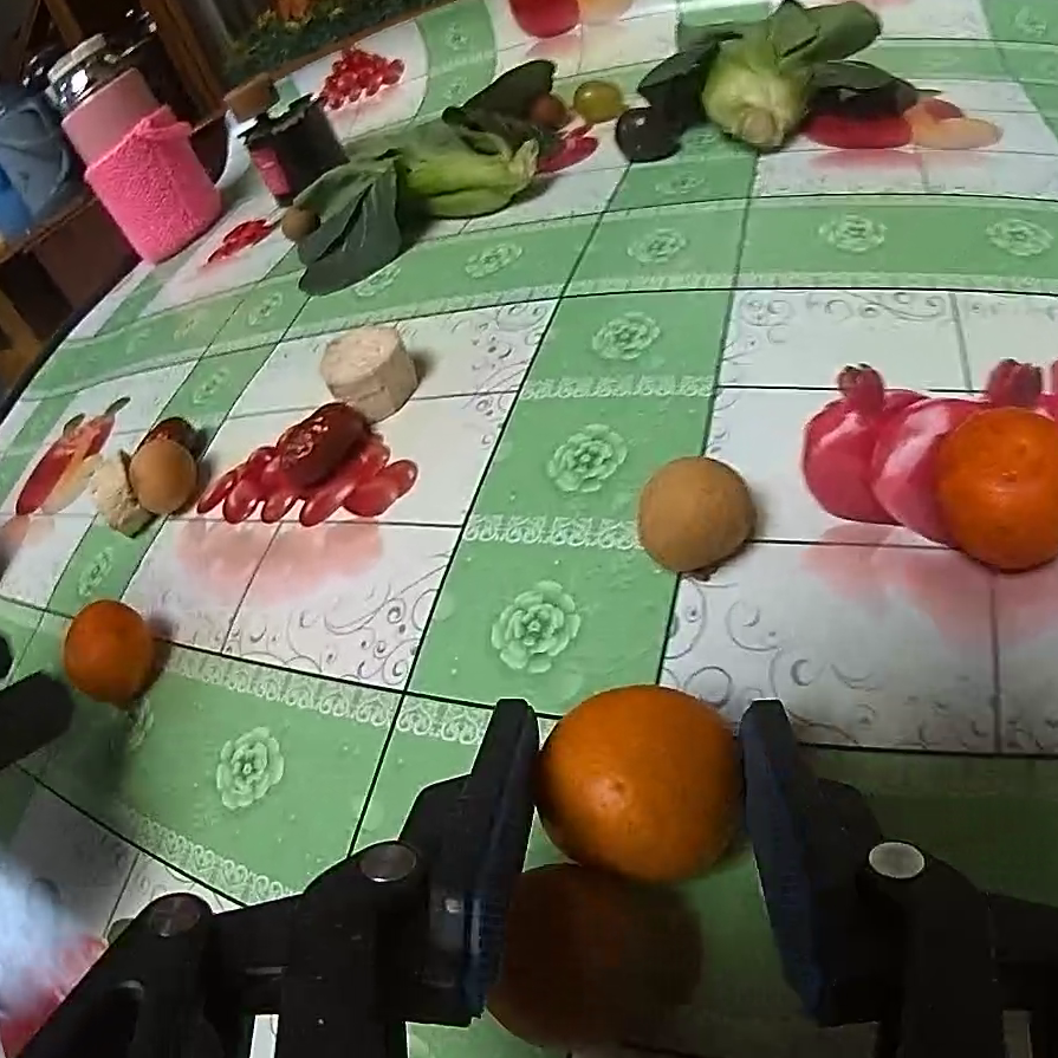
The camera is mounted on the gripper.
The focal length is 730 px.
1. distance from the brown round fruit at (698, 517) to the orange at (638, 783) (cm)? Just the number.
6.1
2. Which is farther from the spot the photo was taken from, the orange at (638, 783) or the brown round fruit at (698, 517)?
brown round fruit
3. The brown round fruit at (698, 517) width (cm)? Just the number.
2.6
